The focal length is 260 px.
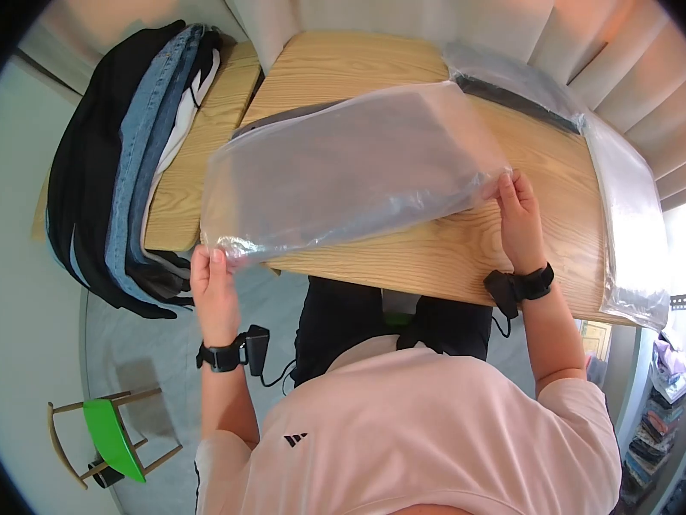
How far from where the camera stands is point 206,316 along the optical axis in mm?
282

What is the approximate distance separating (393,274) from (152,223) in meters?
0.46

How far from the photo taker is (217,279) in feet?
0.92

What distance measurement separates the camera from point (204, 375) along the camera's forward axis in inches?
11.51

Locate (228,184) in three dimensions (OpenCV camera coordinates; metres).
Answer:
(-0.148, -0.095, 0.311)

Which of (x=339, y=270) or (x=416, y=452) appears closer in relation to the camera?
(x=416, y=452)

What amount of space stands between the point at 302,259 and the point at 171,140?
1.270 feet

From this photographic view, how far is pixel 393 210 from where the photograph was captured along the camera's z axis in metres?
0.29

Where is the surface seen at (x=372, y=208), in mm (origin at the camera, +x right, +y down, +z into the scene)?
(33, -55, 290)

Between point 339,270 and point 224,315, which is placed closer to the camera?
point 224,315

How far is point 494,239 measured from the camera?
35.4 centimetres

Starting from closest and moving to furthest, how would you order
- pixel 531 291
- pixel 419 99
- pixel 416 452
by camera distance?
pixel 416 452, pixel 531 291, pixel 419 99

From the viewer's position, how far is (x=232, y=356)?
307mm

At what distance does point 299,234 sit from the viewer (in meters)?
0.29

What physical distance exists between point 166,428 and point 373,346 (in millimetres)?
1411

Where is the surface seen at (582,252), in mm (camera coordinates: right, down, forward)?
(444, -15, 338)

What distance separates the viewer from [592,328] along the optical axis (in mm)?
830

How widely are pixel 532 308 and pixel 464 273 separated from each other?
11.2 cm

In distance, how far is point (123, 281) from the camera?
0.38 m

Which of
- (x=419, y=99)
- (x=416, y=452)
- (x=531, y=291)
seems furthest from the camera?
(x=419, y=99)

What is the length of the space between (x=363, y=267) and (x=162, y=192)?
1.376 feet

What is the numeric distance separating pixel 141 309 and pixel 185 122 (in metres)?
0.54
